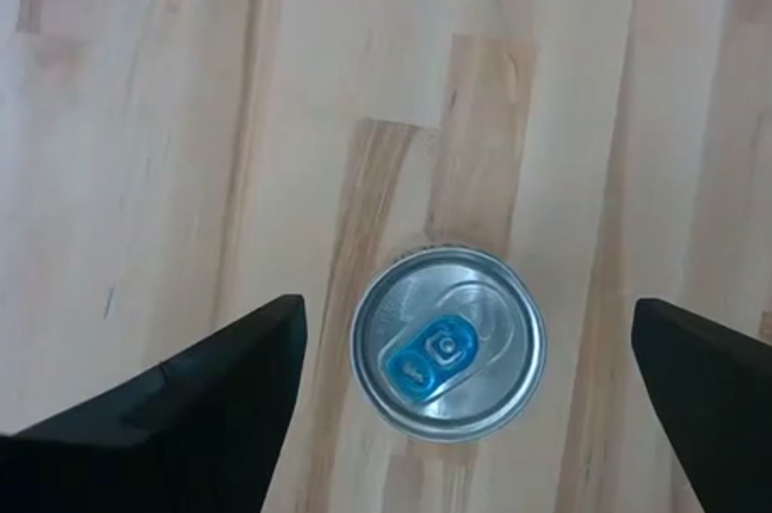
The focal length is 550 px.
The straight-line distance between the gripper tips and the can @ <449, 340> is 3.6 cm.
